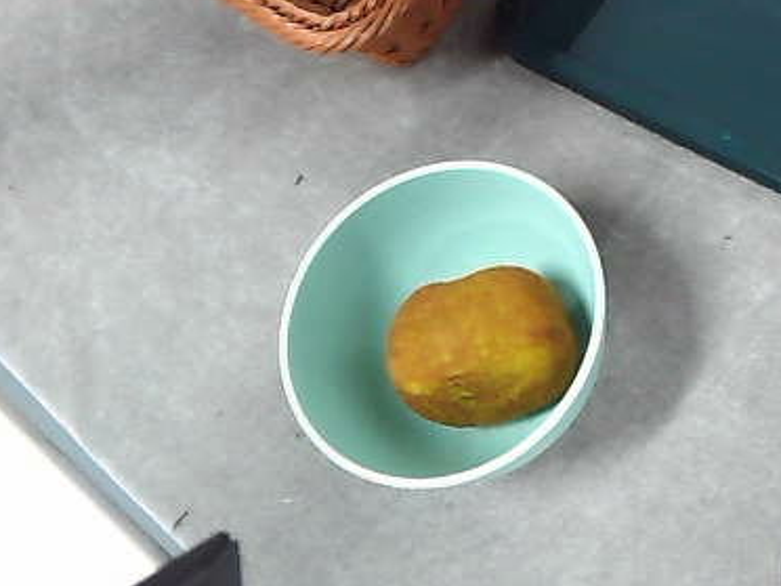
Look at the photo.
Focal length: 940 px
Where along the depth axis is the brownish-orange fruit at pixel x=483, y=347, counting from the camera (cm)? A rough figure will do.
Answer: 32 cm
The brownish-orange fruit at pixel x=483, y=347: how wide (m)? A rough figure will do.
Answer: 0.07 m
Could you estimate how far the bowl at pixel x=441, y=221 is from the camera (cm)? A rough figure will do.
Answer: 36 cm
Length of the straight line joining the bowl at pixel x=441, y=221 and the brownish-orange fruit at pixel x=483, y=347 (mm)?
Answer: 64 mm
